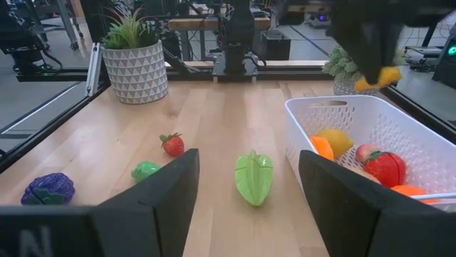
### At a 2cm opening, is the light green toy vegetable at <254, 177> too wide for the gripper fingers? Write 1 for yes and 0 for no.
1

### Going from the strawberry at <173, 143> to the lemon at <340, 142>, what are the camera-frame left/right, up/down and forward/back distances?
24.8cm right / 0.3cm up / 3.0cm back

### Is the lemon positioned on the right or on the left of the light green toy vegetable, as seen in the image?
right

